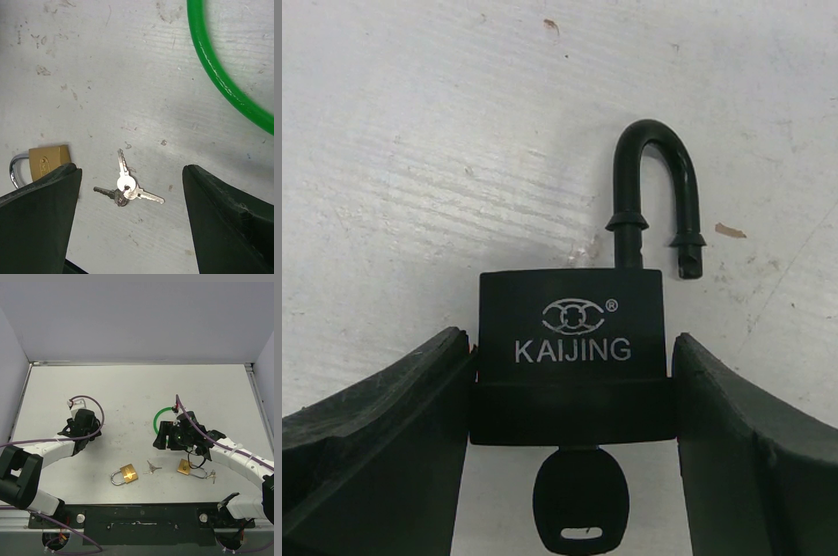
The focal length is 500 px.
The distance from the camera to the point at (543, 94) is 0.176 m.
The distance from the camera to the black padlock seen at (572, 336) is 0.135 m.
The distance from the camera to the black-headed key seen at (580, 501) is 0.135 m.
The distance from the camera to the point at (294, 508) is 0.059 m.
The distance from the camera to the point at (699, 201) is 0.182 m.
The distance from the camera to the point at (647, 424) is 0.129 m.
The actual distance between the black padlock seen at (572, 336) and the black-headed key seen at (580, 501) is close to 0.045 m.
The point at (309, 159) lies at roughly 0.171 m from the camera.
